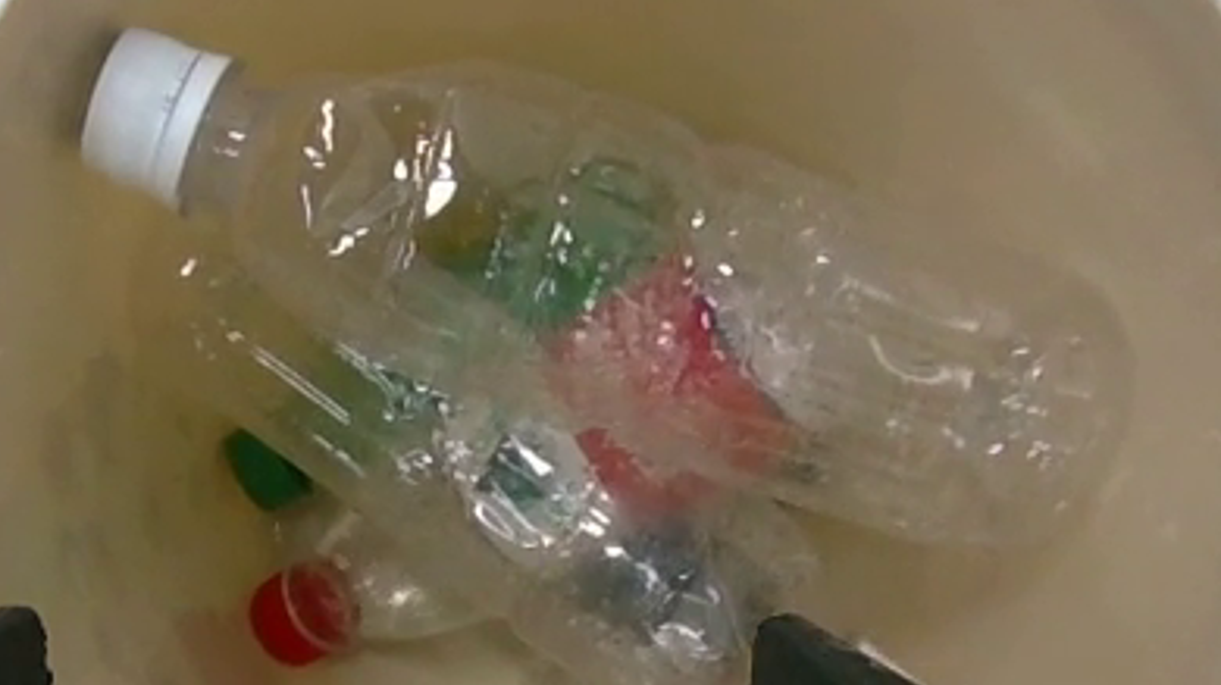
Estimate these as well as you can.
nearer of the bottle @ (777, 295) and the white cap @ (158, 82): The white cap
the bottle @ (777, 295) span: 8 in
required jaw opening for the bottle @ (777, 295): 3 in
